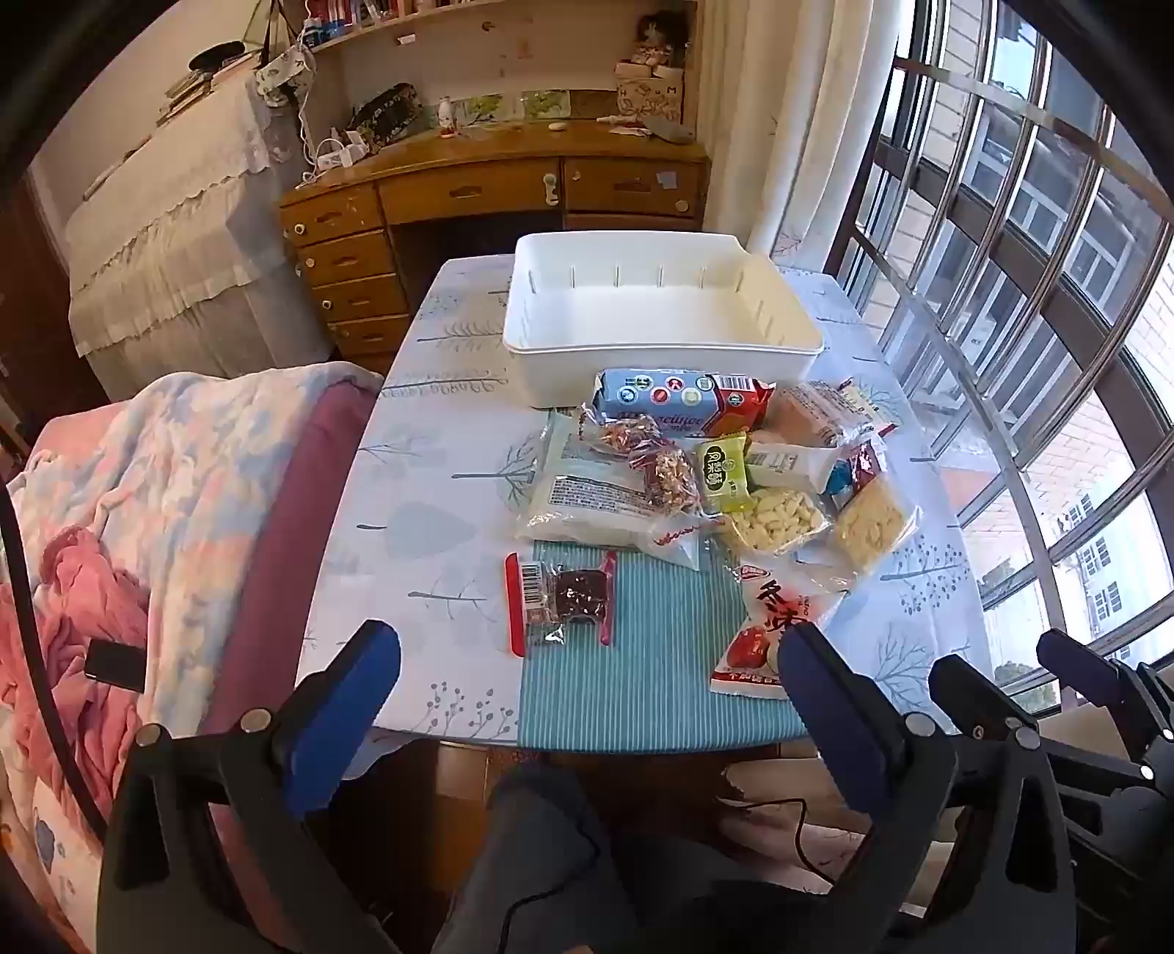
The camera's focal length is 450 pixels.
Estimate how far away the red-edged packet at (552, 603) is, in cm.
37.4
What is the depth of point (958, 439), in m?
0.447
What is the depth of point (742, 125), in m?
0.457
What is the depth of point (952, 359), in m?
0.450
